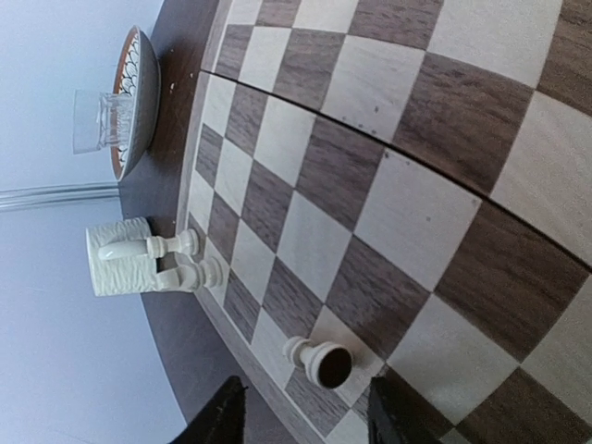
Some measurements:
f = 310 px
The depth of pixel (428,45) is 3 inches.
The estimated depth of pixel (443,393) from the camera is 3 inches.
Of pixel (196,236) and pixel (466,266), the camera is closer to pixel (466,266).
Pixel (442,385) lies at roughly 3 inches from the camera.
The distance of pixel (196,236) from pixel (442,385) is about 6 inches.
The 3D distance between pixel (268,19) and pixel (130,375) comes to 21 inches.
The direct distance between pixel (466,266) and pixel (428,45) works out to 2 inches.
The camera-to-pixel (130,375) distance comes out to 17 inches.
